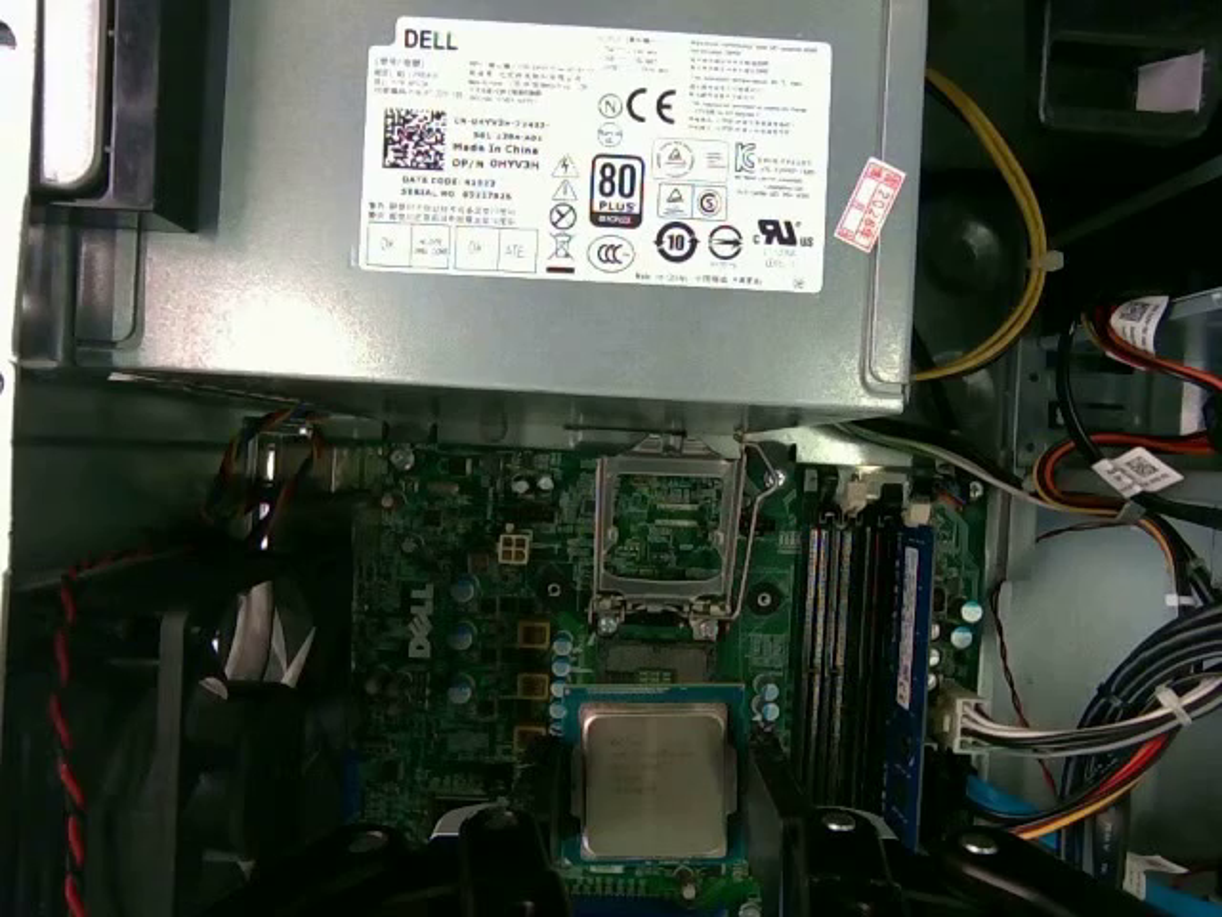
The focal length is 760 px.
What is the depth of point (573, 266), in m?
0.127
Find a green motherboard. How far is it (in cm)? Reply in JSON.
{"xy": [451, 575], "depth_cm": 27.0}
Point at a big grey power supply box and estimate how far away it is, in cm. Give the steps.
Location: (480, 190)
Edges: (218, 214), (915, 214)
Size in the image = 915 - 218 = 697 px
Actual size: about 11.7 cm
Distance = focal length * actual size / size in the image = 760 * 11.7 / 697 = 12.8 cm
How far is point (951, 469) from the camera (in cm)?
27.3
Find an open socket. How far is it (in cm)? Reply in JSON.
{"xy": [663, 526], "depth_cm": 27.2}
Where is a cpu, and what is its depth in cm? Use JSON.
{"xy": [655, 776], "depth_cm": 15.3}
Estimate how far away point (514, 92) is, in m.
0.126
